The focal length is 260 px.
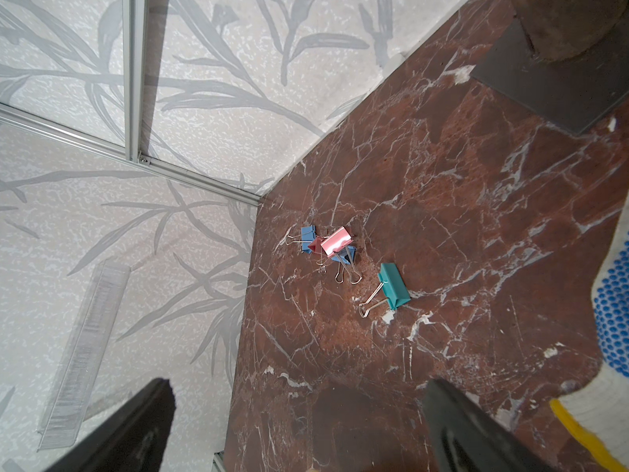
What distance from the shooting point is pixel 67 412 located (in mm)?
563

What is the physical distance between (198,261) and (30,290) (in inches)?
15.11

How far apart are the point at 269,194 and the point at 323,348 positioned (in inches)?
20.13

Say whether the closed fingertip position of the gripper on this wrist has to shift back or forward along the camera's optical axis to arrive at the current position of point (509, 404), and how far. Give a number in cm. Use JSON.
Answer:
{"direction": "forward", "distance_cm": 13.4}

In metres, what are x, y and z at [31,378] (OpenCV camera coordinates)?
(-0.636, 0.297, 0.548)

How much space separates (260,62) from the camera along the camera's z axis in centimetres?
49.5

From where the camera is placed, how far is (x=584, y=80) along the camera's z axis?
237mm

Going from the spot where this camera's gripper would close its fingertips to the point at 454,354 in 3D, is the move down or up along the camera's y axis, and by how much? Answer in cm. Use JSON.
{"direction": "down", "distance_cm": 5.8}

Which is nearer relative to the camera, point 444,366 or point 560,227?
point 560,227

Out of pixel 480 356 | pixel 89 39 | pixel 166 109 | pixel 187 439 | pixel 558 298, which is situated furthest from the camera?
pixel 187 439

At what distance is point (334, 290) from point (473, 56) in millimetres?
346

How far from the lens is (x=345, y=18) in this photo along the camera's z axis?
0.424 metres

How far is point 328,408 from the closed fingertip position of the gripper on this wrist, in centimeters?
35.6

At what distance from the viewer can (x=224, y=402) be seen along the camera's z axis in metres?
0.758

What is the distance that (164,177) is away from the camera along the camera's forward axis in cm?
80.0

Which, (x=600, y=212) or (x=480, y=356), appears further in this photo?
(x=480, y=356)

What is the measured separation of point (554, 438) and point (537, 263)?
0.394 ft

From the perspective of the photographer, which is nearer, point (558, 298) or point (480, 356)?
point (558, 298)

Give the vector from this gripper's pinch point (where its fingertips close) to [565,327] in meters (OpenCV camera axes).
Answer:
(0.194, 0.013, 0.118)

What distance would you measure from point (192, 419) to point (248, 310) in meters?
0.310

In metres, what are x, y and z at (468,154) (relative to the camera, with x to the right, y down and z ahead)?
(0.170, -0.085, 0.309)

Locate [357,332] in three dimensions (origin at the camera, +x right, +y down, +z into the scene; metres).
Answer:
(0.060, 0.129, 0.383)

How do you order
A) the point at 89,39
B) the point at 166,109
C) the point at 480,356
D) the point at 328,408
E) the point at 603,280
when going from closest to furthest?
1. the point at 603,280
2. the point at 480,356
3. the point at 328,408
4. the point at 89,39
5. the point at 166,109

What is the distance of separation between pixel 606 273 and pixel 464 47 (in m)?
0.287

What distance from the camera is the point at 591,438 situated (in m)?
0.185

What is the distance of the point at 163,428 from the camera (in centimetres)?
8.5

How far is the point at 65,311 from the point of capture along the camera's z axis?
1.981 feet
